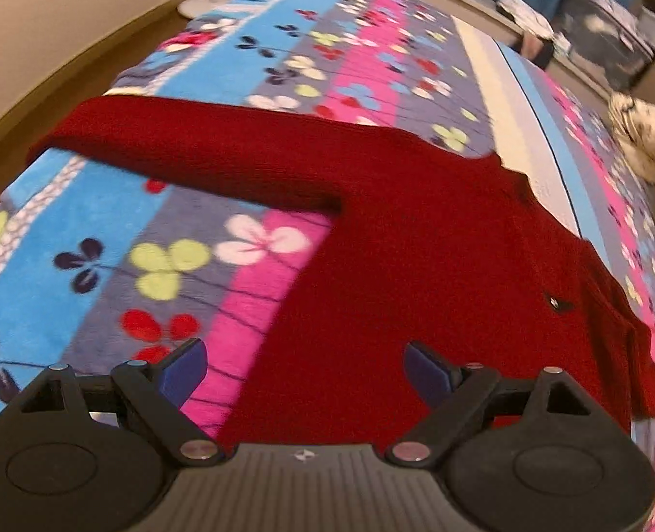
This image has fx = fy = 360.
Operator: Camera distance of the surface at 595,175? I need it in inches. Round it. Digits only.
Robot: 31
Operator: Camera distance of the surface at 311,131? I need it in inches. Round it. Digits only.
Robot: 16
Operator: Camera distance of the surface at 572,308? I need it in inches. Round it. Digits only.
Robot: 17
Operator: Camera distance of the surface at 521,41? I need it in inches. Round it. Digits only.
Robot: 58
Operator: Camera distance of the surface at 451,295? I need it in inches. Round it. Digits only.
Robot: 14
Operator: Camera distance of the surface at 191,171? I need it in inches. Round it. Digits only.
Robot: 13
